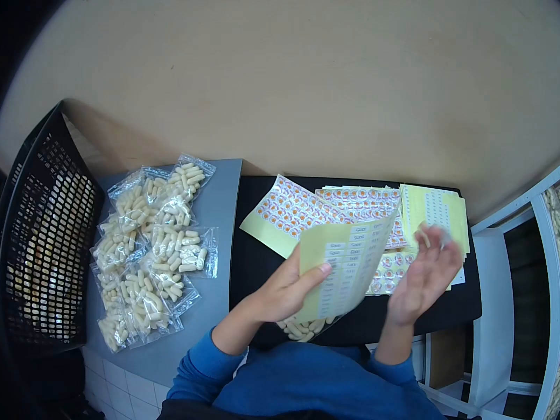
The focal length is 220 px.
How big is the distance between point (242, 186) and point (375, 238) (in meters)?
0.364

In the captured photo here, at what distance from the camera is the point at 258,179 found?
0.515 m

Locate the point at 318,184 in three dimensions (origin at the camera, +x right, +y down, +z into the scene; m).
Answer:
(0.087, -0.059, 0.488)

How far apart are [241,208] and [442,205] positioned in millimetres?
520

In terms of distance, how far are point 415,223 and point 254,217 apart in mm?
382

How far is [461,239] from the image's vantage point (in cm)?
42.1

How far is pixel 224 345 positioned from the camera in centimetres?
22.0

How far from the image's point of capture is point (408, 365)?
0.749ft

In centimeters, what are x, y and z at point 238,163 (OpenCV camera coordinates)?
(-9.4, -10.3, 46.5)

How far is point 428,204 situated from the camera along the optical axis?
0.460m

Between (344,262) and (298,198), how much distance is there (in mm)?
288

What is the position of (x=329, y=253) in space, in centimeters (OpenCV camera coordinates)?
(4.9, 4.4, 20.8)

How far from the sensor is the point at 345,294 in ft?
0.814

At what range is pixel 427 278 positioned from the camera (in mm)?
189

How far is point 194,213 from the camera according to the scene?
16.31 inches

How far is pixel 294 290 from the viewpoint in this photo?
0.197 meters
